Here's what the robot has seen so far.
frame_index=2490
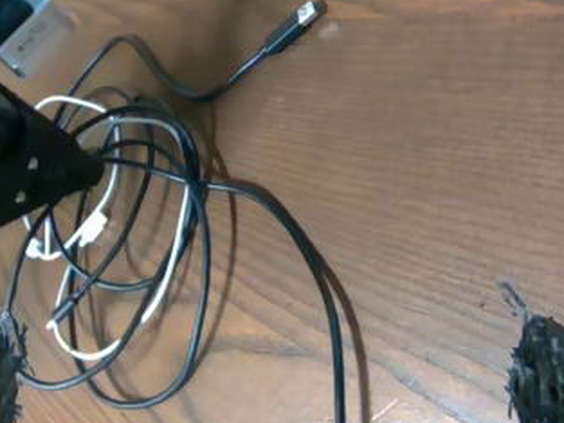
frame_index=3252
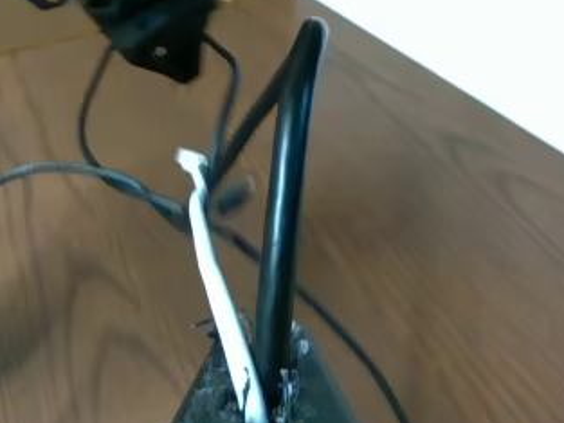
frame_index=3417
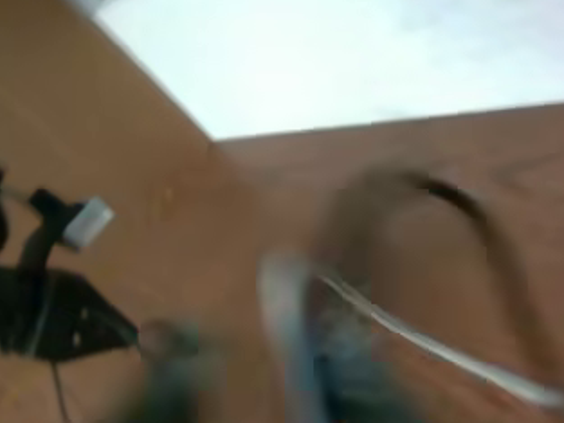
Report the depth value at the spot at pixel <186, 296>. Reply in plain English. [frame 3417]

The spot at pixel <186, 296> sits 0.875 m from the camera.

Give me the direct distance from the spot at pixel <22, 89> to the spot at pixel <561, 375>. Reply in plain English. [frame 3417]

A string stretched from the spot at pixel <22, 89> to the spot at pixel <561, 375> would measure 0.927 m.

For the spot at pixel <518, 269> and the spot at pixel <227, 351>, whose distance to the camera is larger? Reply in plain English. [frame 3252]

Between the spot at pixel <518, 269> and the spot at pixel <227, 351>, the object deeper in the scene is the spot at pixel <518, 269>.

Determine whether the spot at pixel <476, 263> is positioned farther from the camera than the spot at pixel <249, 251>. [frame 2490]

No.

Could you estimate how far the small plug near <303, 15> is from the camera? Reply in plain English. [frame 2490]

The distance between the lens and the small plug near <303, 15> is 0.341 m.

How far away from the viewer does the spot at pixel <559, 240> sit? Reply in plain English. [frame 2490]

By my estimate, the spot at pixel <559, 240> is 0.233 m from the camera.

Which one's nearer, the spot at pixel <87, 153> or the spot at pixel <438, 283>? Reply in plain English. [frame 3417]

Of the spot at pixel <87, 153> and the spot at pixel <438, 283>, nearest the camera position is the spot at pixel <438, 283>.

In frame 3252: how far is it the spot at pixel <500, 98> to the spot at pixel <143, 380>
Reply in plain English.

The vector from the spot at pixel <500, 98> to the spot at pixel <143, 380> has a length of 0.578 m.

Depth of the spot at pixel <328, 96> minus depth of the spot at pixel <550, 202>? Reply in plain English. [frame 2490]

Behind the spot at pixel <550, 202>, at a greater camera distance, sits the spot at pixel <328, 96>, by 0.086 m.

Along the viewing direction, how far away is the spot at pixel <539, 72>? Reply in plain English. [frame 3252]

From where the picture was taken, the spot at pixel <539, 72> is about 0.716 m away.

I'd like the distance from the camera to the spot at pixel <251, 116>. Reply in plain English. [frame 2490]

The camera sees the spot at pixel <251, 116> at a depth of 0.359 m.

